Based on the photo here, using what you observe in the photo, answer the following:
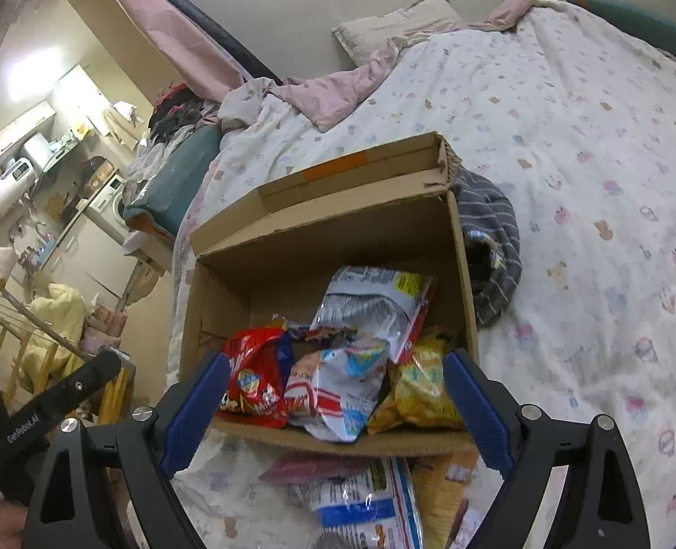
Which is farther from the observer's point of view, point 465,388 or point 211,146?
point 211,146

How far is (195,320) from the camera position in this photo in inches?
11.71

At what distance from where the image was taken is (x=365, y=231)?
25.9cm

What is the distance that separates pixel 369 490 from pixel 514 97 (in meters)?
0.622

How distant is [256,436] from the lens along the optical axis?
8.05 inches

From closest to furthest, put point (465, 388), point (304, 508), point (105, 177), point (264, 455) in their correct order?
point (465, 388)
point (304, 508)
point (264, 455)
point (105, 177)

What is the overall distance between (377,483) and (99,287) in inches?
104.06

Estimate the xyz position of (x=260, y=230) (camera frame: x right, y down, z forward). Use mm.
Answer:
(-82, -47, 305)

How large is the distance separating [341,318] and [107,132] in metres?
3.214

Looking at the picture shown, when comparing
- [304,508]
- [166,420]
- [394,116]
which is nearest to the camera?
[166,420]

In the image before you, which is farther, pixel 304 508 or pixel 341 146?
pixel 341 146

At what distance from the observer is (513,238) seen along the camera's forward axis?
250 mm

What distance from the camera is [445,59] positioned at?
1.906 feet

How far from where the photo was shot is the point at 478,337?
0.845 ft

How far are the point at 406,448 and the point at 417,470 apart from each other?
0.057 meters

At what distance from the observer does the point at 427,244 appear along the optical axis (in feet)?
0.901

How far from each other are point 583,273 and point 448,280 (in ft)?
0.478

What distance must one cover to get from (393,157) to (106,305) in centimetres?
254.3

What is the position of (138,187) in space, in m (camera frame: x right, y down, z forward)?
(-0.628, -0.273, 0.743)

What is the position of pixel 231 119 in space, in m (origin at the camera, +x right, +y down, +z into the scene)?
(-0.306, -0.446, 0.726)

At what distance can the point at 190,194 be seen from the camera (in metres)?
0.605

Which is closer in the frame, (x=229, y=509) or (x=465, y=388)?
(x=465, y=388)

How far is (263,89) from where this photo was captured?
826mm
